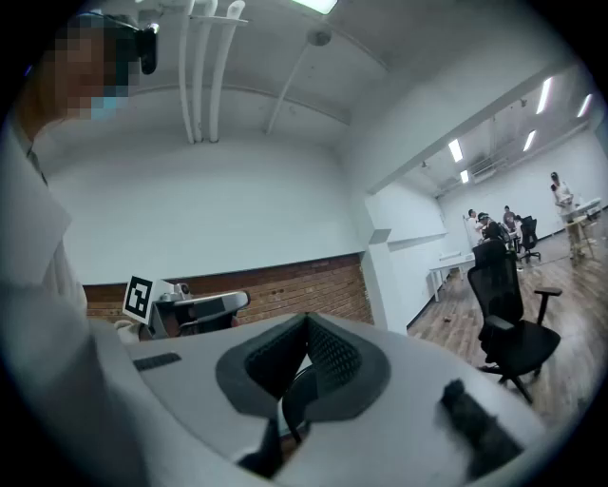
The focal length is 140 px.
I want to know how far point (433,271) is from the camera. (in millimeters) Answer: 2515 millimeters
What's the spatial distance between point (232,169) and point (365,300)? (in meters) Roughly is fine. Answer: 2.13 meters
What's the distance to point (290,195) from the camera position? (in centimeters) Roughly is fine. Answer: 147 centimeters
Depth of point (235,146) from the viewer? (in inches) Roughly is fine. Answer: 53 inches
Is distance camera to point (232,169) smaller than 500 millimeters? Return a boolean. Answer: False
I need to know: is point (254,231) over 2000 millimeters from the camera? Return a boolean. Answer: False
